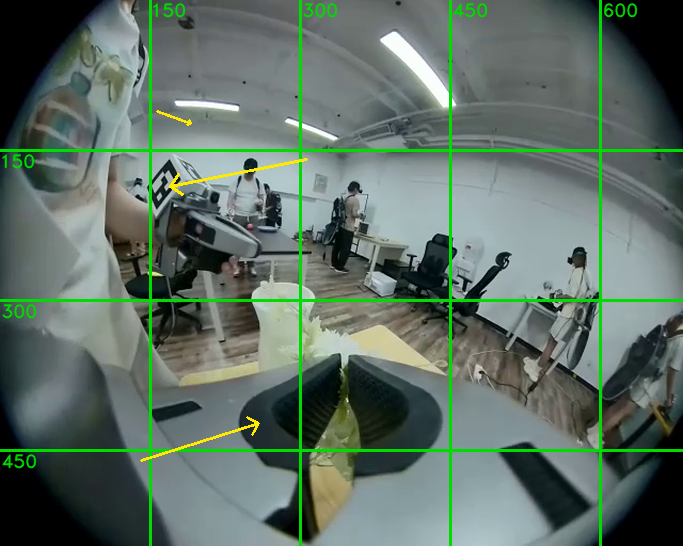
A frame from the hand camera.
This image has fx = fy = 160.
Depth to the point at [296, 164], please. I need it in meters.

It's about 4.64 metres away.

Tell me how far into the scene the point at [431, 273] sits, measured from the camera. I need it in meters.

2.73 metres from the camera.

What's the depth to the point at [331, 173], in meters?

Estimated at 5.40 metres.

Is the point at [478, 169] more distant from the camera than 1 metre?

Yes

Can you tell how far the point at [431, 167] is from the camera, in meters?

Approximately 3.04 metres.

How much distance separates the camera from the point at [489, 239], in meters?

2.37 metres from the camera.

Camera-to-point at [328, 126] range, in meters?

About 3.59 metres.

